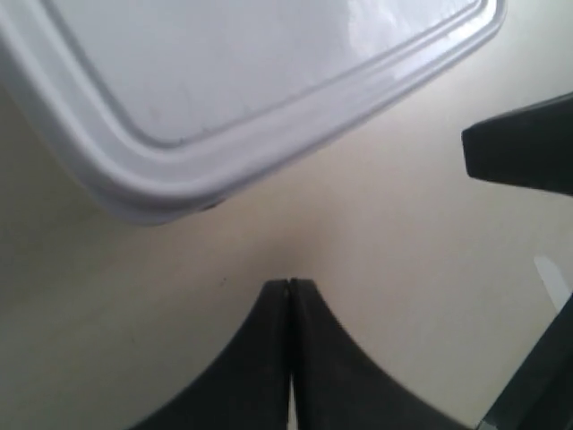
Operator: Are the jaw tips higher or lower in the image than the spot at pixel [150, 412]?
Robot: higher
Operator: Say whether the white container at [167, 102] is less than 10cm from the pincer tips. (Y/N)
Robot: Y
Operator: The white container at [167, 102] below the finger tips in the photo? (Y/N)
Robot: N
